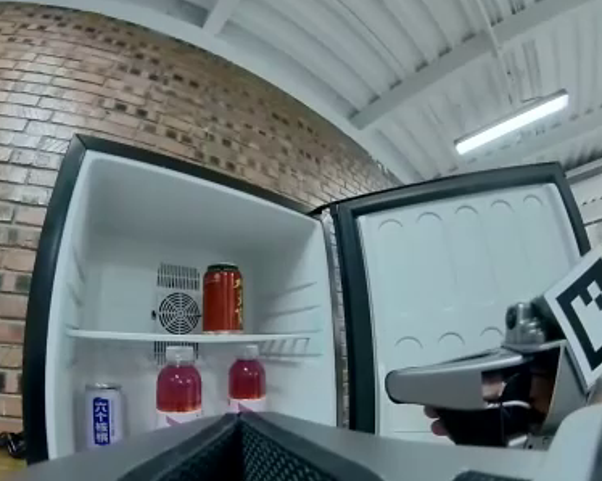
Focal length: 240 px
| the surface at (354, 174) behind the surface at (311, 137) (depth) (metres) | 0.30 |
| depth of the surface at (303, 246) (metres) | 0.46 |
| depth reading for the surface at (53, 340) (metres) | 0.12 |
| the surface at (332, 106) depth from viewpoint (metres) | 2.00 |
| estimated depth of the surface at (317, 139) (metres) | 1.56 |
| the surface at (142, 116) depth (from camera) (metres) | 0.70 |
